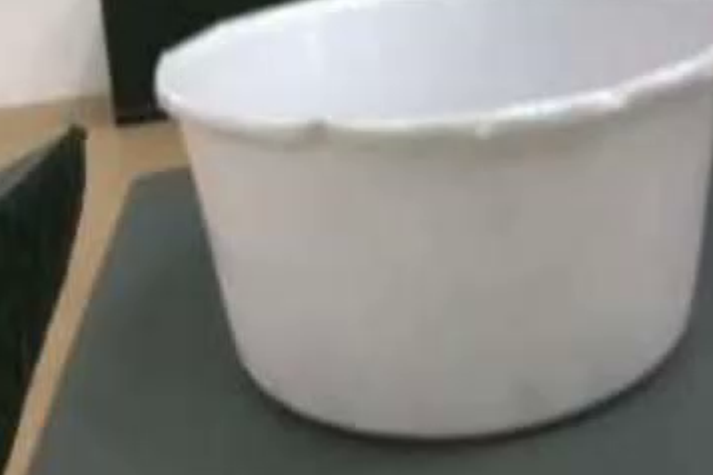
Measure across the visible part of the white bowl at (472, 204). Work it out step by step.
Actual span: about 17.8 cm
Endpoints: (211, 237), (708, 176)
Span in pixels = sqrt((708 - 211)^2 + (237 - 176)^2) = 501 px
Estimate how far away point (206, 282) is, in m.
0.478
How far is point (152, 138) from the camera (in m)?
0.724
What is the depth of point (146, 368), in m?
0.412
